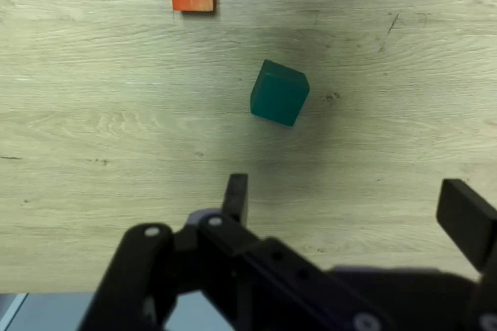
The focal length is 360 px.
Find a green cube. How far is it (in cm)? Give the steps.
Position in the image: (280, 92)
Edges: (269, 120), (289, 68)
Size in pixels = sqrt((289 - 269)^2 + (120 - 68)^2) = 56 px
Physical size ≈ 6.2 cm
Depth = focal length * physical size / size in pixels = 360 * 6.2 / 56 = 39.9 cm
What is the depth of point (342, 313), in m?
0.07
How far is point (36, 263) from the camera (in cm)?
55.6
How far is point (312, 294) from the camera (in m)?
0.08
